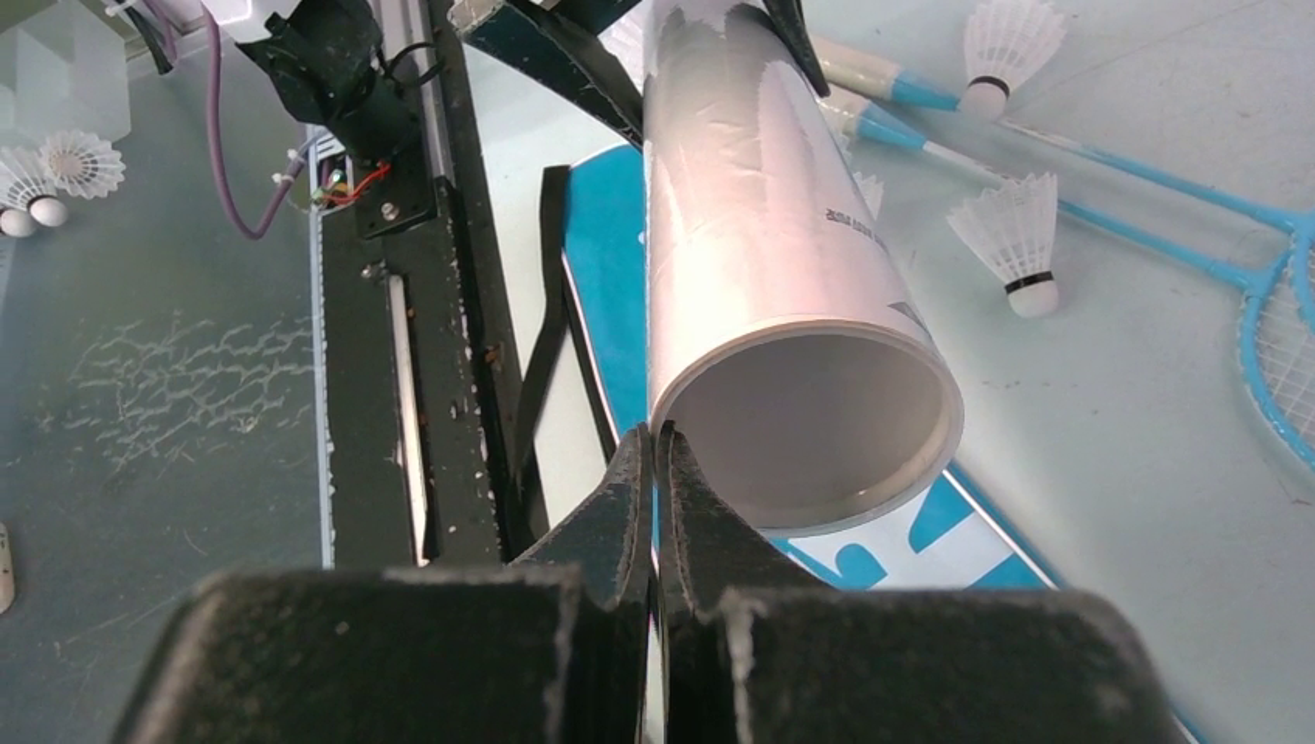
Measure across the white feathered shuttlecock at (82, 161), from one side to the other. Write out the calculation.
Real span ~ 6.1 cm
Opposite edges: (68, 190), (95, 136)
Span in the image = sqrt((95 - 68)**2 + (190 - 136)**2) = 60 px
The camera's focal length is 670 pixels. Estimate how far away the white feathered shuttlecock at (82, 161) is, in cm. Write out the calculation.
Distance = focal length * real span / span in the image = 670 * 6.1 / 60 = 68.1 cm
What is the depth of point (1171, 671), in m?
0.323
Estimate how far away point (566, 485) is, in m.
0.435
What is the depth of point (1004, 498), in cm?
37.0
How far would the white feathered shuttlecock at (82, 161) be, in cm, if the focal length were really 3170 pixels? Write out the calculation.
Distance = focal length * real span / span in the image = 3170 * 6.1 / 60 = 322.3 cm
